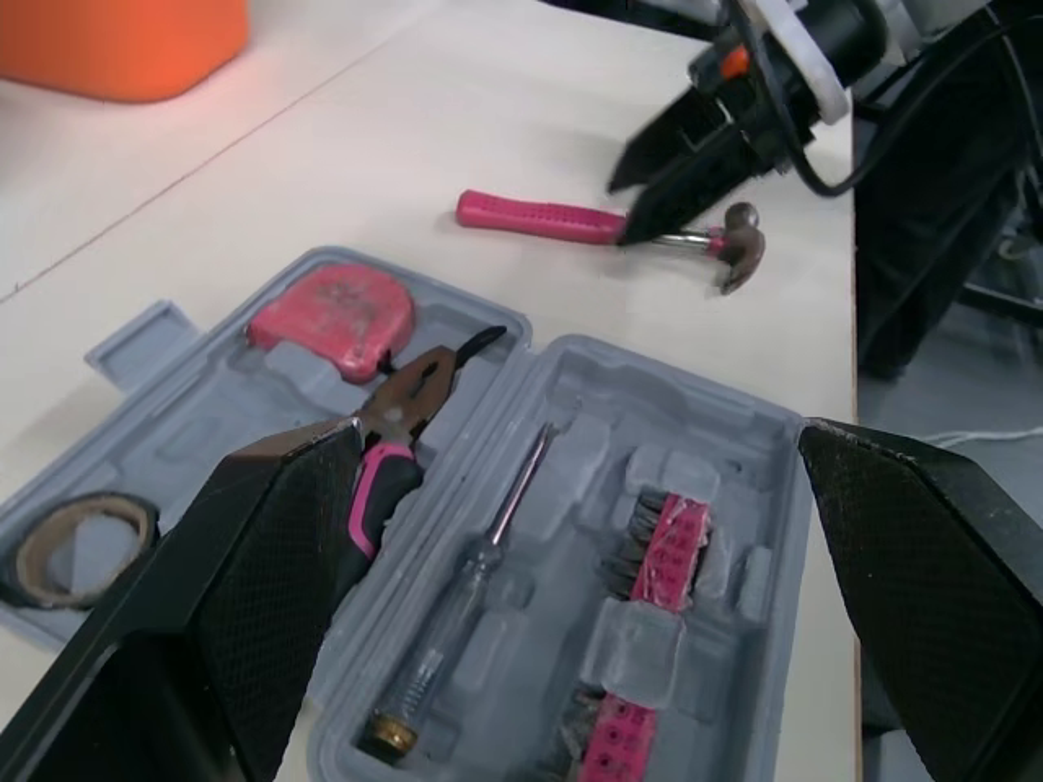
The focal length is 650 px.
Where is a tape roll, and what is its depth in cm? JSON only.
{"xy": [74, 546], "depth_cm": 21.1}
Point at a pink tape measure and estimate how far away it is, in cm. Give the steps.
Location: (334, 311)
Endpoints: (280, 294), (408, 342)
Size in pixels = sqrt((408 - 280)**2 + (342 - 294)**2) = 137 px
Actual size ~ 6.2 cm
Depth = focal length * actual size / size in pixels = 650 * 6.2 / 137 = 29.4 cm
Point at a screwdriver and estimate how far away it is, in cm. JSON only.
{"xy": [475, 562], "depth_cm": 21.9}
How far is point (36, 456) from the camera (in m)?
0.24
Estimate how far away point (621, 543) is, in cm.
23.1
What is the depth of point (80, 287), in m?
0.31
